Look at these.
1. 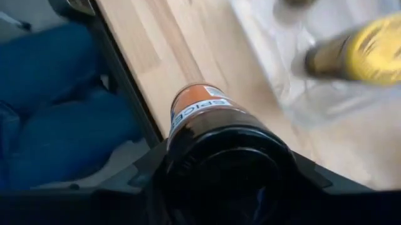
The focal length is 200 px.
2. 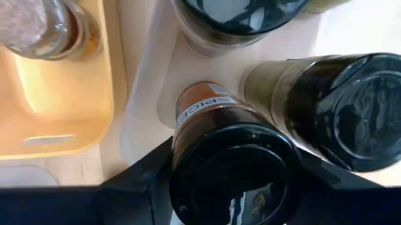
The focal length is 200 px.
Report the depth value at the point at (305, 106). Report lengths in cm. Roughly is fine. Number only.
8
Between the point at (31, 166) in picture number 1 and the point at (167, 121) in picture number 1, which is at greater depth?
point at (31, 166) in picture number 1
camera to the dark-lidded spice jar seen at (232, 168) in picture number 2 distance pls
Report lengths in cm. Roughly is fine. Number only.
6
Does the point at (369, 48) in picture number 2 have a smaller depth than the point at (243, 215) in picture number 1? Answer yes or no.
no
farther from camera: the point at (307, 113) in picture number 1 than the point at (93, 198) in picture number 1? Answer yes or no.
yes
